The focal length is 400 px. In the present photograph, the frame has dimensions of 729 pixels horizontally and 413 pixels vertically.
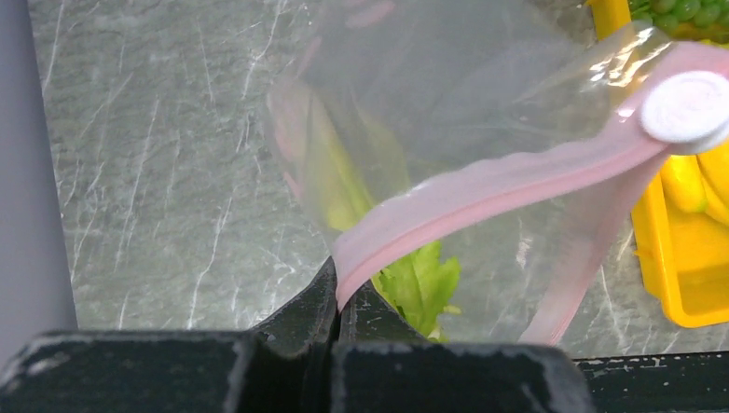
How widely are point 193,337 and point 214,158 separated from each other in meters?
0.428

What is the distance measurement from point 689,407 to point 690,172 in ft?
0.838

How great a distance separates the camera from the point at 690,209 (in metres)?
0.362

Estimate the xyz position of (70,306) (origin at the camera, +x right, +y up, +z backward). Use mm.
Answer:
(-339, -115, -456)

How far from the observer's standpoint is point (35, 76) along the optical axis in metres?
0.440

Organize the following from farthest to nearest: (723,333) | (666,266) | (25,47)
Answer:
1. (25,47)
2. (723,333)
3. (666,266)

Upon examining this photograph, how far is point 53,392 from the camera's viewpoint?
31mm

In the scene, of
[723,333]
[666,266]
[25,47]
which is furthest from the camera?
[25,47]

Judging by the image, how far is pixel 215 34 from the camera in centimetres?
42.3

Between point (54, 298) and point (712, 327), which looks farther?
point (54, 298)

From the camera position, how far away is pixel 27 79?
439mm

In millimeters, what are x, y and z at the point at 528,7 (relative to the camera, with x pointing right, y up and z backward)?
(163, 198, -402)

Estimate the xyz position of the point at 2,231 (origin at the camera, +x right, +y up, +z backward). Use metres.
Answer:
(-0.366, -0.025, -0.402)

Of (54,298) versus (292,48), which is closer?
(292,48)

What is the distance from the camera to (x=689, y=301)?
1.209ft

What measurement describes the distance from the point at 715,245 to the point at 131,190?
615 millimetres

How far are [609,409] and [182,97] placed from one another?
564mm

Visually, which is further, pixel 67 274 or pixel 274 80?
pixel 67 274

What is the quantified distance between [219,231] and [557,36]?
40.0 centimetres

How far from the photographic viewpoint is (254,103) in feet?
1.394

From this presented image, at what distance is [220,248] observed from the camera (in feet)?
1.438

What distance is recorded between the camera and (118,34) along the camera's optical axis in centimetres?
42.9

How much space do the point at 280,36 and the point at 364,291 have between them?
381 mm
